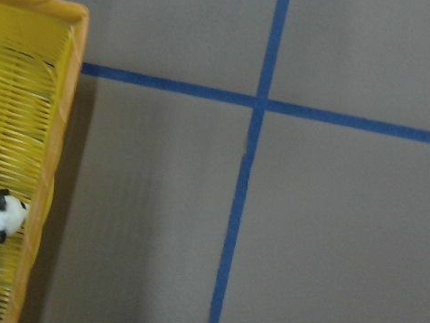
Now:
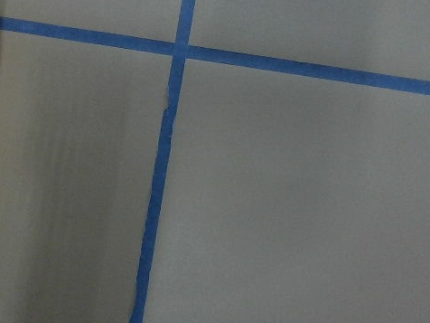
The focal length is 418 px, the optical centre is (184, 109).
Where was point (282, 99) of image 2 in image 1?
[348, 152]
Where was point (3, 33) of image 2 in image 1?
[98, 79]
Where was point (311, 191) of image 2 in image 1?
[370, 234]
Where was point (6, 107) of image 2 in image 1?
[99, 147]
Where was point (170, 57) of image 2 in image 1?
[251, 109]
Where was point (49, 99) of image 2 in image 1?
[138, 142]
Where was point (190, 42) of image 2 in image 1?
[269, 97]
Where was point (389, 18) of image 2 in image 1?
out of view
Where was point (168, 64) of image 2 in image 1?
[248, 115]
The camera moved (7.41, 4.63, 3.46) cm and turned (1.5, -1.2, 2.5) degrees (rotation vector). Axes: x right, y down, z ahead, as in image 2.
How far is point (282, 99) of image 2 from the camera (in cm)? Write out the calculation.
Same point in image 1: (348, 152)
Lens distortion: small
Corrected for the turn = (348, 152) rotated by (-1.5, 1.2, -2.5) degrees = (361, 156)
Shift in x = 361 - 282 = 79 px
Pixels from centre = 361 - 184 = 177 px
Depth = (focal length × move right - pixels from centre × move ahead) / shift = (418 × 7.41 - 177 × 3.46) / 79 = (3097.38 - 612.42) / 79 = 2484.96 / 79 = 31.5 cm
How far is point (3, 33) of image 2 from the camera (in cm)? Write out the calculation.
Same point in image 1: (98, 79)
Lens distortion: small
Corrected for the turn = (98, 79) rotated by (-1.5, 1.2, -2.5) degrees = (106, 94)
Shift in x = 106 - 3 = 103 px
Pixels from centre = 106 - 184 = -78 px
Depth = (focal length × move right - pixels from centre × move ahead) / shift = (418 × 7.41 - (-78) × 3.46) / 103 = (3097.38 - (-269.88)) / 103 = 3367.26 / 103 = 32.7 cm
